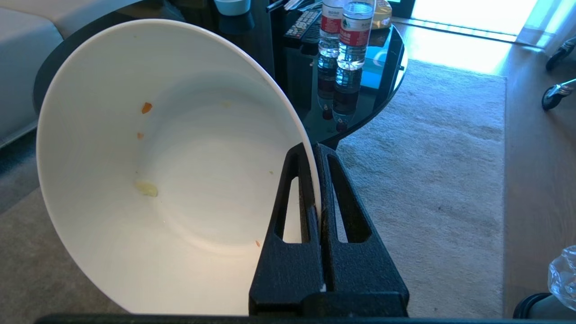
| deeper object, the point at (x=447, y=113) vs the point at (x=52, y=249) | the point at (x=447, y=113) |
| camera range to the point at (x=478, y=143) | 111.9 cm |
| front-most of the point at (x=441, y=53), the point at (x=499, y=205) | the point at (x=499, y=205) |
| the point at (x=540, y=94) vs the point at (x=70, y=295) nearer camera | the point at (x=70, y=295) |
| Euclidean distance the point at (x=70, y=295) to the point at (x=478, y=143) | 143.4 cm |
